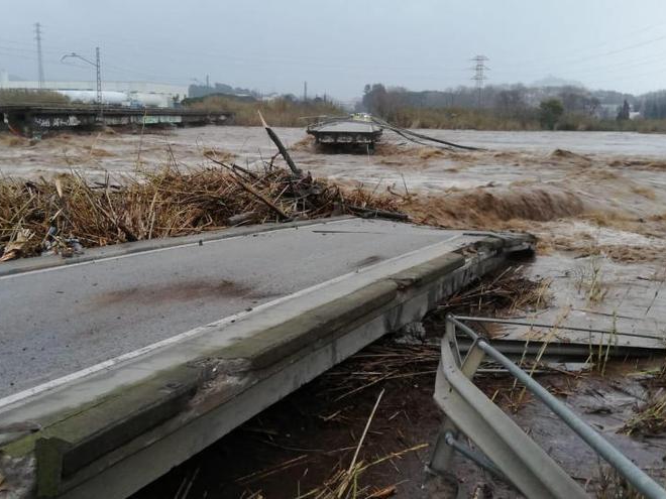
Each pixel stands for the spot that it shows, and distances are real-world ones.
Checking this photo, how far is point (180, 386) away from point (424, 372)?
2505 mm

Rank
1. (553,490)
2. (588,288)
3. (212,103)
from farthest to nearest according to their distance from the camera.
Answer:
(212,103) > (588,288) > (553,490)

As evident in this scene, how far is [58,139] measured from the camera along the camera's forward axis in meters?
29.6

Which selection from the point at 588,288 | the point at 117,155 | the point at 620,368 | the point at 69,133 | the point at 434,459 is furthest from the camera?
the point at 69,133

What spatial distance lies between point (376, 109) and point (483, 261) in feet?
186

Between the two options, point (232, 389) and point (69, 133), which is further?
point (69, 133)

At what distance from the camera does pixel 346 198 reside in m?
9.49

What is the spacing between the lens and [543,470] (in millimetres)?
2069

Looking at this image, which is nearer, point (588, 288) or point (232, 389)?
point (232, 389)

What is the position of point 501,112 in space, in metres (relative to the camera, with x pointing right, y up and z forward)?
(15.70, 12.83, 63.56)

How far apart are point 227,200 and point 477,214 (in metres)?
6.17

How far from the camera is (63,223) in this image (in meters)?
6.43

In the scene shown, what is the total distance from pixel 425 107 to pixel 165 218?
57070mm

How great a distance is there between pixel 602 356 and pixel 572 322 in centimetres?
114

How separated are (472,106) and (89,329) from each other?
68521 millimetres

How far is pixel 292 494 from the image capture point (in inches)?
131

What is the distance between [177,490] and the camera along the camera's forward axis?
328cm

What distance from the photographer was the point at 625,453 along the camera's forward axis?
3811mm

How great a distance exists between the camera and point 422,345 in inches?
201

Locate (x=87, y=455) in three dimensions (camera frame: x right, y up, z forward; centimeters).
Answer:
(-77, -65, 212)

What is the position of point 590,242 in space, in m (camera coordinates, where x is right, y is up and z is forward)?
(4.10, 0.11, 10.83)

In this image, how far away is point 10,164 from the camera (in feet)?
64.4

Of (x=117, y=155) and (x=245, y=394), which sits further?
(x=117, y=155)
